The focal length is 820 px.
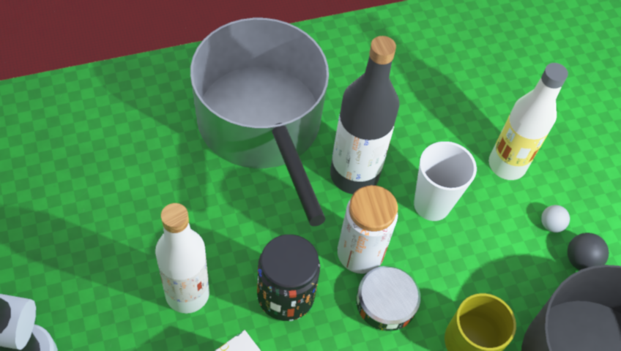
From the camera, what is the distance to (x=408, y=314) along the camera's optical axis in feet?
3.582

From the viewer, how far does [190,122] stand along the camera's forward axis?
1265mm

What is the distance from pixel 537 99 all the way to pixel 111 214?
620mm

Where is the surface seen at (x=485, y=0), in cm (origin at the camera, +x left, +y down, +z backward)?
(-30.9, -30.9, -143.8)

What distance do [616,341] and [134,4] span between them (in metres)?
1.551

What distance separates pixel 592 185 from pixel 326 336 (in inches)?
19.01

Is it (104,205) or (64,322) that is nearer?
(64,322)

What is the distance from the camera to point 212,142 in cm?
121.9

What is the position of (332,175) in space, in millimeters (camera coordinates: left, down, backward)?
(-33, -1, -1218)

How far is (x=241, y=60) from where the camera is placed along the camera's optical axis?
4.274ft

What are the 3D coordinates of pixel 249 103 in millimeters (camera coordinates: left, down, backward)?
(96, -114, -1286)

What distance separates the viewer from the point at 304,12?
7.262 ft

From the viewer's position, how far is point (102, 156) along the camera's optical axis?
1224 mm

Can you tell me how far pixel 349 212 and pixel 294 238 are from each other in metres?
0.078

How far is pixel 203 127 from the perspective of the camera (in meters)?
1.214

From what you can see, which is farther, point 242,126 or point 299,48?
point 299,48

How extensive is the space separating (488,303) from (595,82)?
19.19 inches

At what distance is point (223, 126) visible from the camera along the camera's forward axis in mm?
1153

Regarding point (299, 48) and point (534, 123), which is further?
point (299, 48)

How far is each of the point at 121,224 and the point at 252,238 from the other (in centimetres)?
18.9

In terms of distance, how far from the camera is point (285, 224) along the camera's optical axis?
118.7 cm
